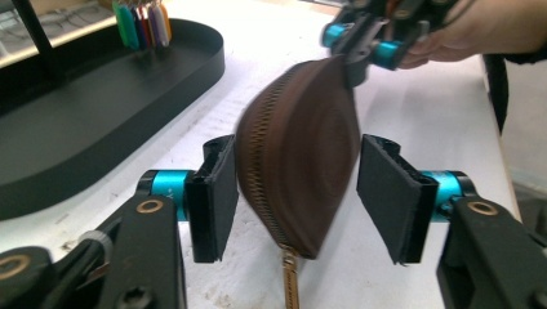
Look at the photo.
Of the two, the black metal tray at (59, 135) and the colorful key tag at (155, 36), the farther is the colorful key tag.
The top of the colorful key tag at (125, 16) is 5.7 cm above the table.
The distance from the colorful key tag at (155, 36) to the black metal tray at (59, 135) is 15.2 cm.
